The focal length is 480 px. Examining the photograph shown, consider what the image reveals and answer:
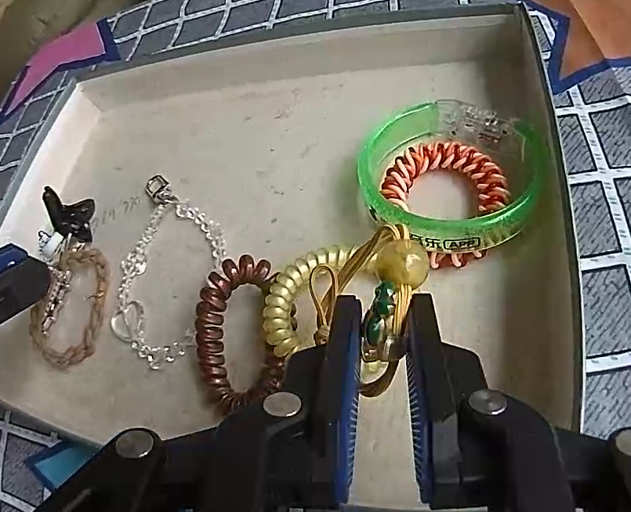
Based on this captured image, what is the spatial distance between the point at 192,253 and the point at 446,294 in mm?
116

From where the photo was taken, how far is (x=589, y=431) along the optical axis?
0.14 meters

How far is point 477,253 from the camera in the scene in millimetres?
169

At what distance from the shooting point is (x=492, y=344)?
6.28 inches

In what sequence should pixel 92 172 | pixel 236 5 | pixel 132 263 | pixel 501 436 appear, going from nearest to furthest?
1. pixel 501 436
2. pixel 132 263
3. pixel 92 172
4. pixel 236 5

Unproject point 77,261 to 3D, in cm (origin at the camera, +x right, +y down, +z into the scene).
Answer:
(-12.8, 0.7, 23.7)

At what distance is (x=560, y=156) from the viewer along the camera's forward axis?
5.83 inches

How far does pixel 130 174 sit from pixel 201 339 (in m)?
0.13

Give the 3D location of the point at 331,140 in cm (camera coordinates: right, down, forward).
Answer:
(0.7, -5.5, 22.7)

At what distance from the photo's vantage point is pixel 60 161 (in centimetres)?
28.7

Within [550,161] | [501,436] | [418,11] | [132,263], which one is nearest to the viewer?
[501,436]

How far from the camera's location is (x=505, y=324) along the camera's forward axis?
161 millimetres

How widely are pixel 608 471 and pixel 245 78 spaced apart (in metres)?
0.26

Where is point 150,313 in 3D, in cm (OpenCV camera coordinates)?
(-7.6, 2.8, 21.2)

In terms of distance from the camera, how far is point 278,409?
82 mm

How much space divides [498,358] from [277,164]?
13.6 centimetres

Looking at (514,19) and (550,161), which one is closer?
(550,161)

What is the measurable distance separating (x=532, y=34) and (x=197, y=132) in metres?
0.18

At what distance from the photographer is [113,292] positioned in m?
0.23

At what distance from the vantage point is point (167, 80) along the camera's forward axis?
10.88 inches

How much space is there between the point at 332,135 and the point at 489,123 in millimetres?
77

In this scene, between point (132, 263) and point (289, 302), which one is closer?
point (289, 302)

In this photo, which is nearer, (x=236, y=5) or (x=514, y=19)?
(x=514, y=19)
